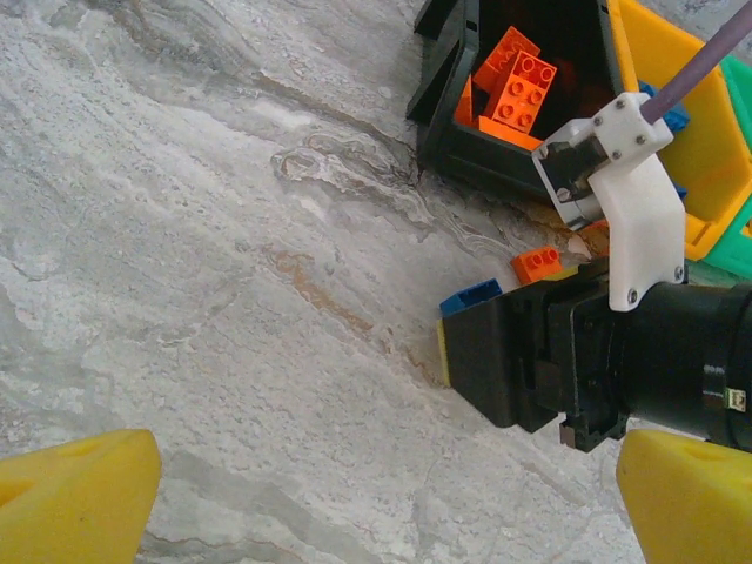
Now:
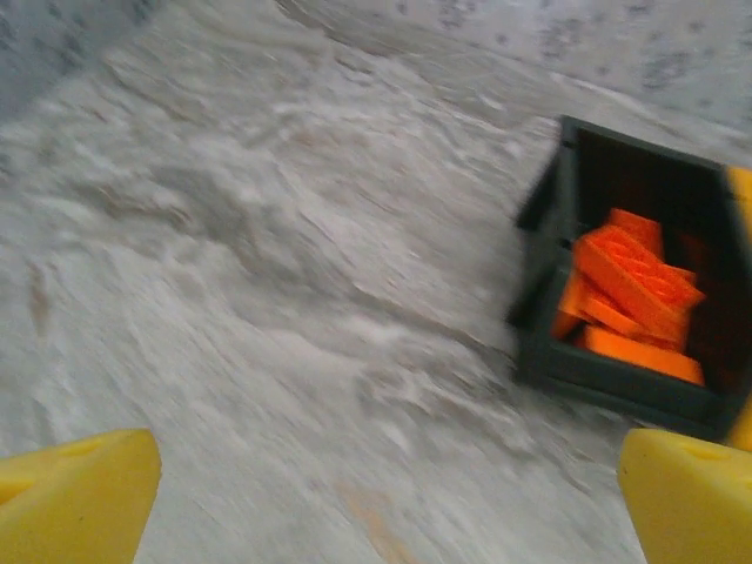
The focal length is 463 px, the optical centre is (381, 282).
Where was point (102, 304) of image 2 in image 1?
out of view
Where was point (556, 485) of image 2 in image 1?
[450, 250]
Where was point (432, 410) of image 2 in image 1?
[345, 188]
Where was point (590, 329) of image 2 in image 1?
[482, 118]
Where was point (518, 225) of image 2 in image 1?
[418, 31]
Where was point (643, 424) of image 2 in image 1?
[517, 207]
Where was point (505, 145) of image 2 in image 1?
out of view
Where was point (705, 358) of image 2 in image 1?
hidden
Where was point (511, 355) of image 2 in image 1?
[413, 147]
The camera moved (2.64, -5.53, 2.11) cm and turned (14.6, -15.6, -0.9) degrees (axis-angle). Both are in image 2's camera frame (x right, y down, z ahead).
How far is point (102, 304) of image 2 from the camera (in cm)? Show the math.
In image 1: out of view, so can't triangulate
Estimated depth ≈ 25.9 cm
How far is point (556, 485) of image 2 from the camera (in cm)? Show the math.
In image 1: (450, 250)
Lens distortion: small
Without the rotation = (450, 250) rotated by (-14.6, 15.6, 0.9) degrees = (590, 374)
Parallax in y = 374 − 485 = -111 px
Pixels from centre = 374 − 282 = 92 px
Depth = (focal length × move down − pixels from centre × move ahead) ÷ parallax = (463 × (-5.53) − 92 × 2.11) ÷ (-111) = (-2560.39 − 194.12) ÷ (-111) = -2754.51 ÷ (-111) = 24.8 cm
